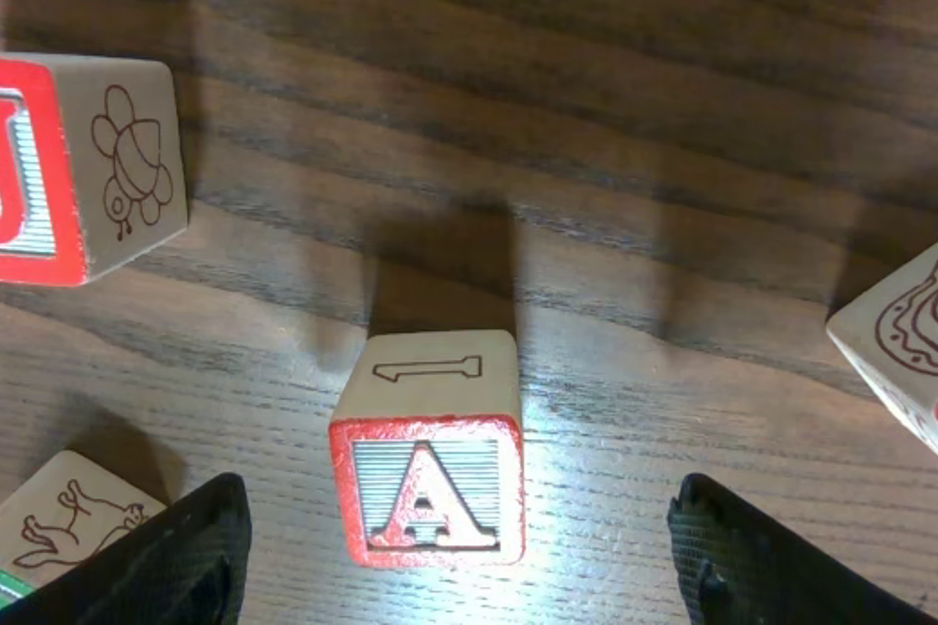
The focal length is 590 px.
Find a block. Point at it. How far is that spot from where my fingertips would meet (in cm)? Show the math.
Where the fingertips would meet: pixel (448, 509), depth ≈ 9.5 cm
Block: pixel (31, 186), depth ≈ 7.6 cm
Ahead = object depth − fingertip depth = 7.6 − 9.5 = -1.9 cm
Right of the fingertips ≈ -5.5 cm
Down from the fingertips ≈ -4.9 cm
Distance = √(ahead² + right² + down²) = √((-1.9)² + (-5.5)² + (-4.9)²) = 7.6 cm
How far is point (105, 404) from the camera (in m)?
0.13
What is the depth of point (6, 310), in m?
0.12
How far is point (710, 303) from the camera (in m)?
0.11
